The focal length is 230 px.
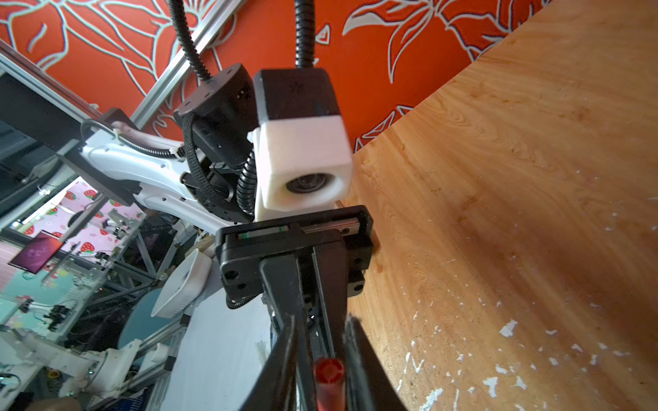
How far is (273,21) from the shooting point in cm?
51.0

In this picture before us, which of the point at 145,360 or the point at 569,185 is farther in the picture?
the point at 145,360

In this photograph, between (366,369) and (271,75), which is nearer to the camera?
(366,369)

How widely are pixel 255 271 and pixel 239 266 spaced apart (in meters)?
0.010

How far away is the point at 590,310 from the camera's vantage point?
8.60 inches

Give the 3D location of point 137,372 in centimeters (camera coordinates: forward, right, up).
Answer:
(72.5, -57.8, -51.4)

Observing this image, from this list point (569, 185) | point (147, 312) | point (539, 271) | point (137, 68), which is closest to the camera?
point (539, 271)

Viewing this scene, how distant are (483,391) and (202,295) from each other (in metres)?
0.754

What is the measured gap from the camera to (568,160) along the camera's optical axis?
0.989 feet

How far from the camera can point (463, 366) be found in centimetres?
25.2

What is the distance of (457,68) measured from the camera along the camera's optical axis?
0.599 m

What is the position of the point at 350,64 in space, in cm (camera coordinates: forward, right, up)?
(57.1, 7.3, 31.0)

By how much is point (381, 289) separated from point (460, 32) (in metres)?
0.595

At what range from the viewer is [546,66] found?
40.5cm

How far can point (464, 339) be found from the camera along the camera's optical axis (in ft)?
0.869

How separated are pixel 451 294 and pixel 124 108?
785mm

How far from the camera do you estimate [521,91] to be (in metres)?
0.409
